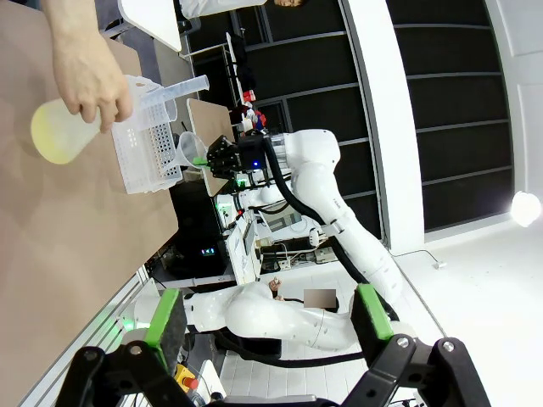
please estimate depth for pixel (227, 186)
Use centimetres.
234.7 cm
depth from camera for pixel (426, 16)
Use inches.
147.2 in
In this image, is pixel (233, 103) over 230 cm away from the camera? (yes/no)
Yes
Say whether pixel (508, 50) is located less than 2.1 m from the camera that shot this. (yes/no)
No
